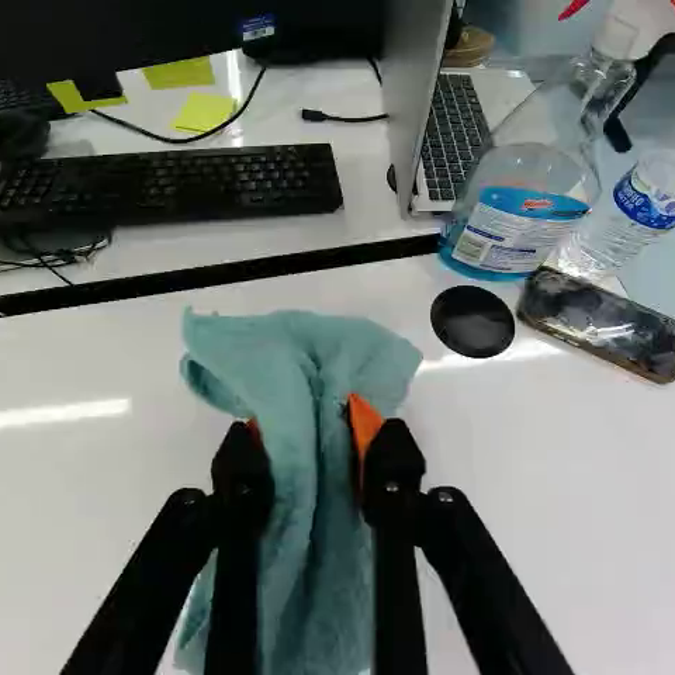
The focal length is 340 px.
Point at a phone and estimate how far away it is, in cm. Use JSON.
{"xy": [603, 319], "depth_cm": 35.6}
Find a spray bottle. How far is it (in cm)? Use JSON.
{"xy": [526, 182], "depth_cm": 28.2}
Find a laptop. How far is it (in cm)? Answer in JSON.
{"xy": [449, 127], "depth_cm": 47.1}
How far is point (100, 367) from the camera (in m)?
0.350
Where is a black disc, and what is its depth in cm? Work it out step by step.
Position in the image: (474, 319)
Edge pixels: (431, 322), (513, 322)
Size in pixels = 513 − 431 = 82 px
Physical size ≈ 9.1 cm
Distance = focal length × physical size ÷ size in pixels = 340 × 9.1 ÷ 82 = 37.7 cm
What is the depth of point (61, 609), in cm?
26.3
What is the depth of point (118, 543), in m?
0.283
